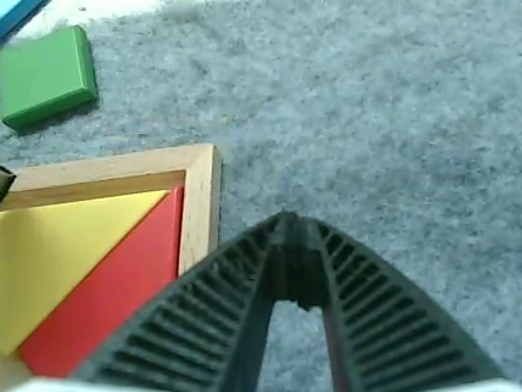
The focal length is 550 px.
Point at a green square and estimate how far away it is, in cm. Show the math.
Location: (46, 72)
Endpoints: (2, 91), (91, 62)
Apparent span = √((91 - 2)² + (91 - 62)²) = 94 px
Physical span ≈ 3.5 cm
Distance from the camera = focal length × physical span / apparent span = 550 × 3.5 / 94 = 20.5 cm
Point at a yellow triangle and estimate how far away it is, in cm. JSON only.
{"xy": [11, 264], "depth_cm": 17.8}
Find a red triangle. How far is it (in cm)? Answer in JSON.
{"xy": [141, 264], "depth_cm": 17.0}
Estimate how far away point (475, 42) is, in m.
0.200
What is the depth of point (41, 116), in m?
0.213
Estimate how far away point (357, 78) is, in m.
0.201
